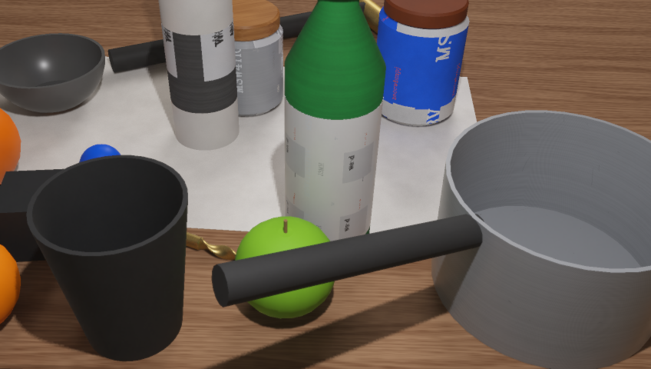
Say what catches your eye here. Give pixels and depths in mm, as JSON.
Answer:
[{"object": "cup", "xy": [125, 281], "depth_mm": 385}, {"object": "jar", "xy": [421, 58], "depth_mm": 616}, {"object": "bowl", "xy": [51, 69], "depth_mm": 703}, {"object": "pot", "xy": [498, 281], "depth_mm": 425}]

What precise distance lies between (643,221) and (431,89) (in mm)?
220

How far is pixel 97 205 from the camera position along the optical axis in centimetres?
44.4

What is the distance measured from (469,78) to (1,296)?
51.3 centimetres

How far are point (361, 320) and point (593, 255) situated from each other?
0.195m

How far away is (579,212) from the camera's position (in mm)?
558

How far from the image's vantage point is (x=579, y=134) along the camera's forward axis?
20.59 inches

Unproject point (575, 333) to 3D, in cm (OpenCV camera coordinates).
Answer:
(15.5, 9.2, 42.5)

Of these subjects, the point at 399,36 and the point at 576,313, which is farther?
the point at 399,36

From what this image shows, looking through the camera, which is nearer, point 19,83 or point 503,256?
point 503,256

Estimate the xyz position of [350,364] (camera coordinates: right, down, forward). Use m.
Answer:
(0.016, 0.118, 0.448)

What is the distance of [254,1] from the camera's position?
653 millimetres

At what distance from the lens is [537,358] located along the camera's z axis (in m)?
0.447

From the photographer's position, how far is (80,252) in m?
0.366

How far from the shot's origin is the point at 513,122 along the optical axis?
0.520 meters

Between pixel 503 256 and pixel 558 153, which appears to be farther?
pixel 558 153

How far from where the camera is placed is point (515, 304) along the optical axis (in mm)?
426

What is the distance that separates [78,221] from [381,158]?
285 mm
